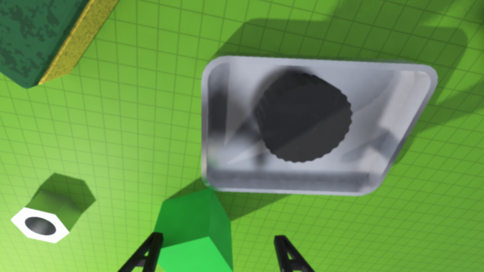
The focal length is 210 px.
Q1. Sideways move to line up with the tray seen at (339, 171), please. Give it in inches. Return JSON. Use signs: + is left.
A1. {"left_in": -3.1}

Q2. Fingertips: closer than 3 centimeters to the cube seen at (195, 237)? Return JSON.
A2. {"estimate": true}

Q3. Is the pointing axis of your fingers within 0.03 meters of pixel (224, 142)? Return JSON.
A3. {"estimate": false}

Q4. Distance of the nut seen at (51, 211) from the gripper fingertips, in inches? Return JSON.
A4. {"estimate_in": 4.5}

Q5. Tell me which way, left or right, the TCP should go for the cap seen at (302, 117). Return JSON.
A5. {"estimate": "right"}

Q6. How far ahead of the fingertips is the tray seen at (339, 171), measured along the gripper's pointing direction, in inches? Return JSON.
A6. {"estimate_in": 1.3}

